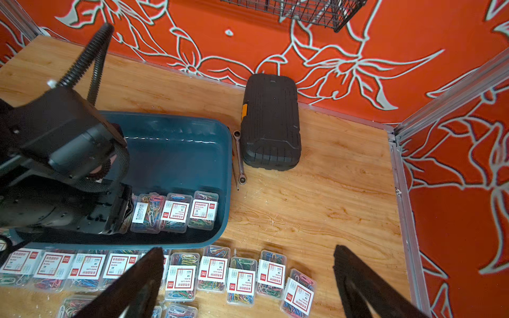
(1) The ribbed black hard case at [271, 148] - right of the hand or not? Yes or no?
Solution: yes
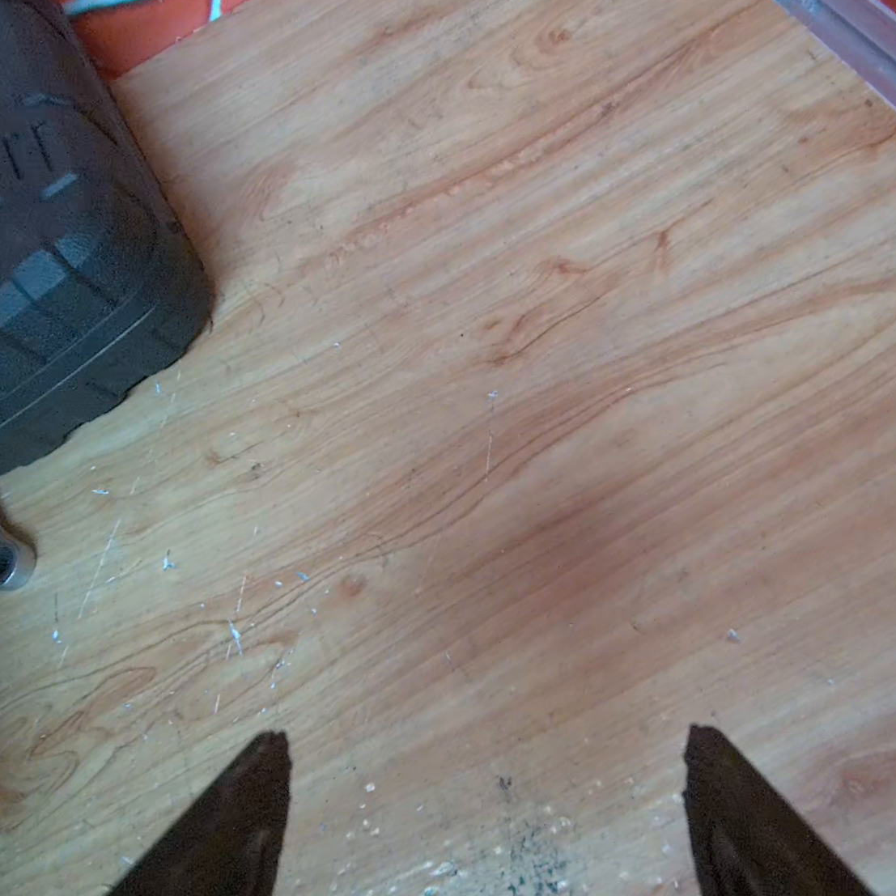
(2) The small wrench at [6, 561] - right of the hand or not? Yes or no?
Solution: no
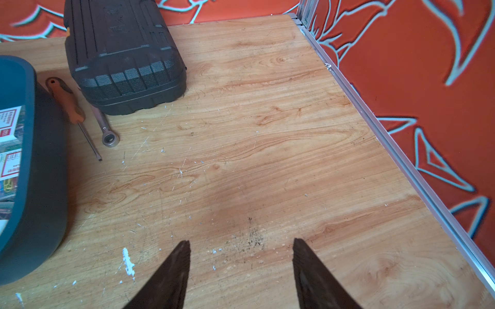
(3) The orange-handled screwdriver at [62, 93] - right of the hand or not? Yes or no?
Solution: no
